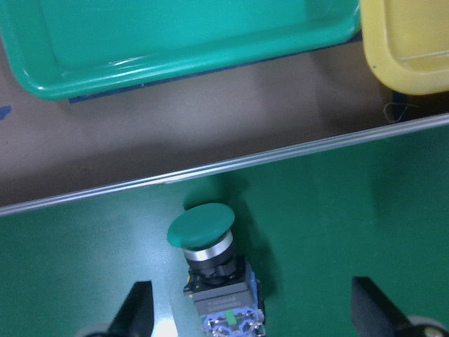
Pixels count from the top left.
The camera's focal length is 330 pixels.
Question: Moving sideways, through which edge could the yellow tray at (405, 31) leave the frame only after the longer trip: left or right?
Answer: Left

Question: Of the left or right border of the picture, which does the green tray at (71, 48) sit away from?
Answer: Right

